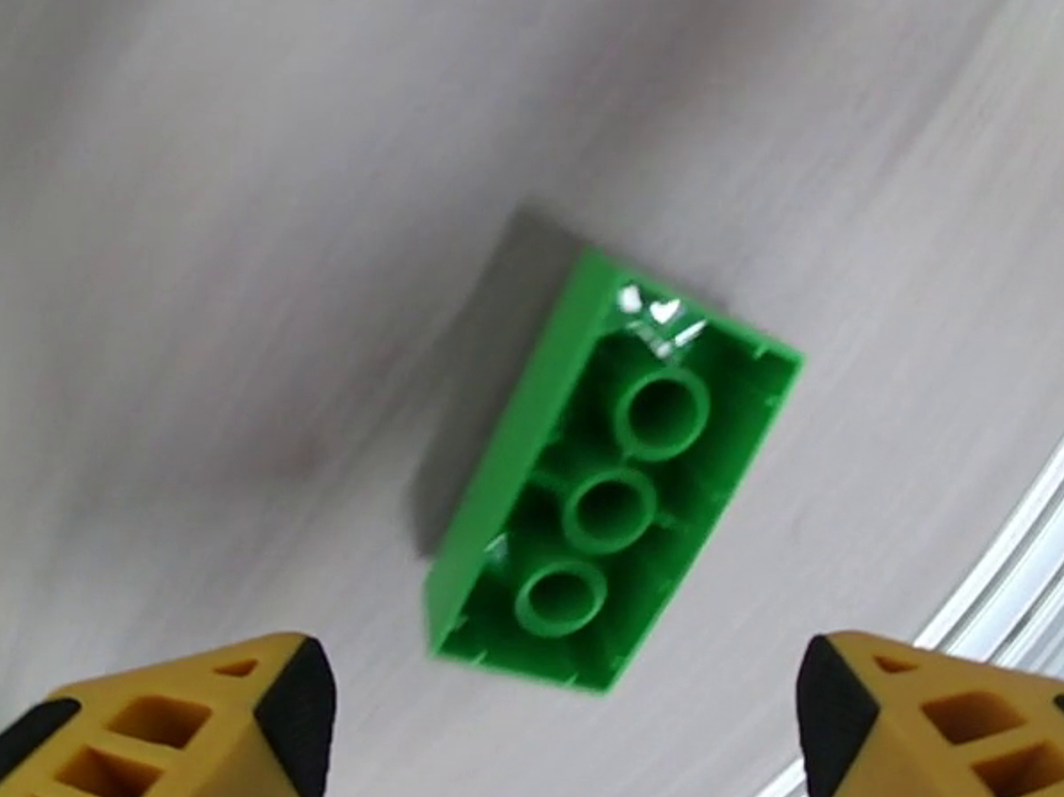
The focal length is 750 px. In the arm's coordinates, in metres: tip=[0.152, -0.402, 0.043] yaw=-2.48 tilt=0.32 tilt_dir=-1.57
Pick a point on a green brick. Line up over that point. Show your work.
Green brick: at (644, 402)
Where the gripper would land: (537, 643)
Gap right in the image ≈ 0.015 m
Gap up in the image ≈ 0.035 m
Image right, in the arm's axes = (cos(yaw), sin(yaw)) = (cos(-2.48), sin(-2.48)) = (-0.789, -0.614)
Image up, in the arm's axes = (-sin(yaw), cos(yaw)) = (0.614, -0.789)
Move = gap right × image right + gap up × image up = 0.015 × (-0.789, -0.614) + 0.035 × (0.614, -0.789) = (0.010, -0.037) m
Target = tip + move = (0.152, -0.402) + (0.010, -0.037) = (0.162, -0.439) m
Distance to move = √(0.010² + (-0.037)²) = 0.038 m
Lined up before moving (within 0.02 m)? 0.038 ≥ 0.02, so no
